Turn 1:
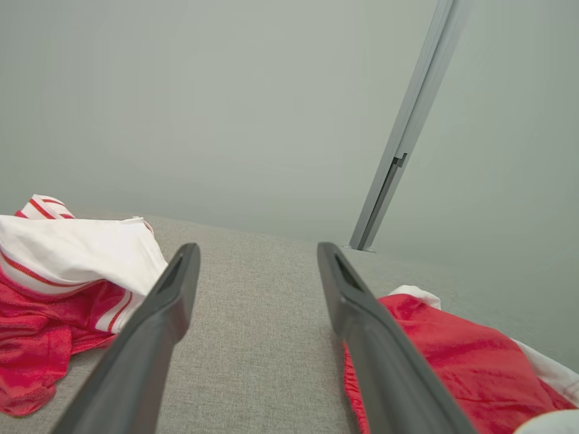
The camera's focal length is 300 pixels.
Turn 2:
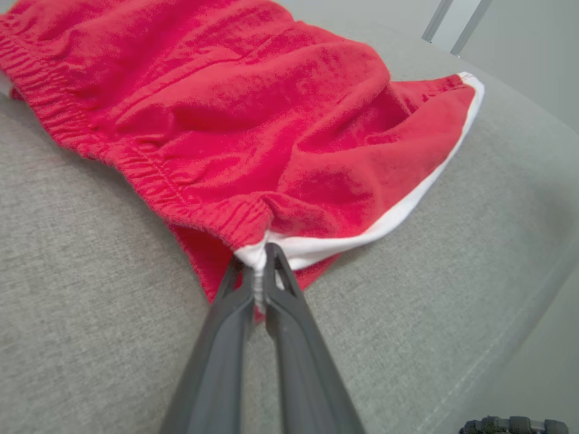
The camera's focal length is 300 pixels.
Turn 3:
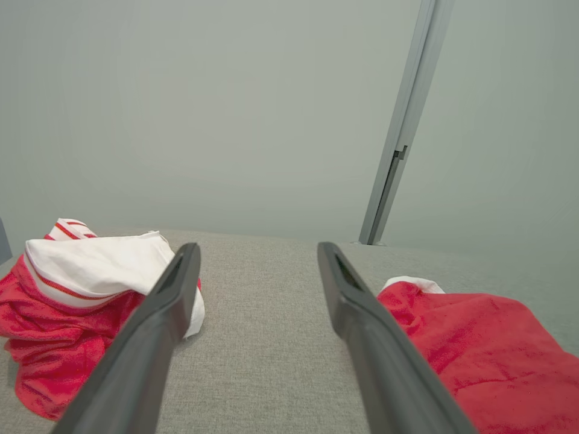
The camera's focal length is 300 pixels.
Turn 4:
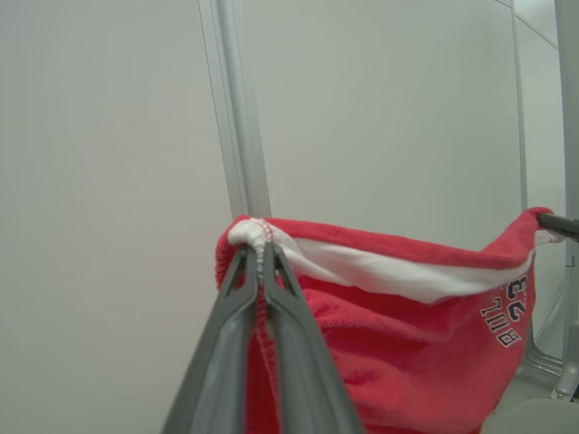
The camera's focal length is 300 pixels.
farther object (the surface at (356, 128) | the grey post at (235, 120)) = surface at (356, 128)
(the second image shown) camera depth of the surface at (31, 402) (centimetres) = 7.8
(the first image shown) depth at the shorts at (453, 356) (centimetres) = 24.4
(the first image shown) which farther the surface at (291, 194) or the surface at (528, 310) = surface at (291, 194)
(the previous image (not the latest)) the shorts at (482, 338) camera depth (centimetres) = 25.3
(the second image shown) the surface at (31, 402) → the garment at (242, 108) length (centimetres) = 13.3
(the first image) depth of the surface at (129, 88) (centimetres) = 56.8
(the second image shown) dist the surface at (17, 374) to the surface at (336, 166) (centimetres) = 13.5
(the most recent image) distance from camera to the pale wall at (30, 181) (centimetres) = 26.0
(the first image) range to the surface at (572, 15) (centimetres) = 61.8
